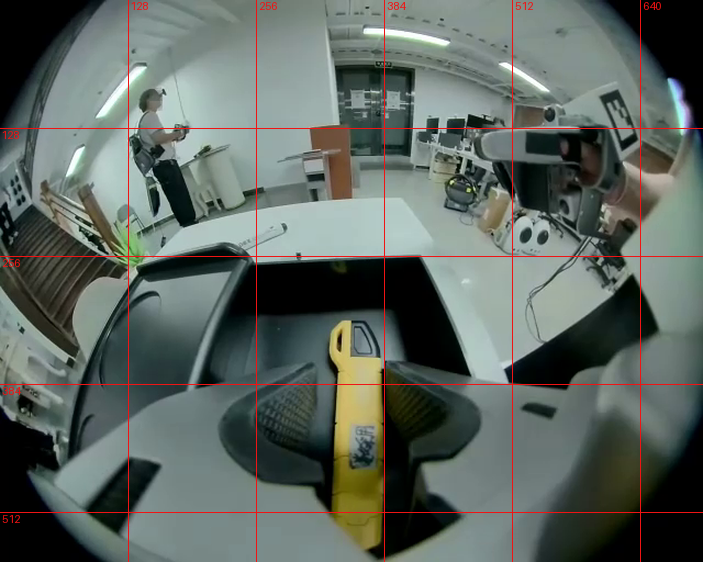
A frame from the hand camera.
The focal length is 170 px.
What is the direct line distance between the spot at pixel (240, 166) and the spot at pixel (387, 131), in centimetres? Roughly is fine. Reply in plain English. Straight line: 353 cm.
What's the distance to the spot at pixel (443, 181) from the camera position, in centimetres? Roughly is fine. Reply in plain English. The spot at pixel (443, 181) sits about 286 cm away.
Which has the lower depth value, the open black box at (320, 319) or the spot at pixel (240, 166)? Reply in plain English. That's the open black box at (320, 319).
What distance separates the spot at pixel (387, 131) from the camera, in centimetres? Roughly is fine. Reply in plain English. It's roughly 322 cm from the lens.
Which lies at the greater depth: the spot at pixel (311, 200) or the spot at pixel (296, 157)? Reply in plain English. The farther one is the spot at pixel (311, 200).
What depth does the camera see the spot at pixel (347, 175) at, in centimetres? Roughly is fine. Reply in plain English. Roughly 197 cm from the viewpoint.
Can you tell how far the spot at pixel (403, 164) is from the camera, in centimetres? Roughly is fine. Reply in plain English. Close to 365 cm.
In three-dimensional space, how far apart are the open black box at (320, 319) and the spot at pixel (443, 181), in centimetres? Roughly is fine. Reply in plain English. Somewhere around 392 cm.
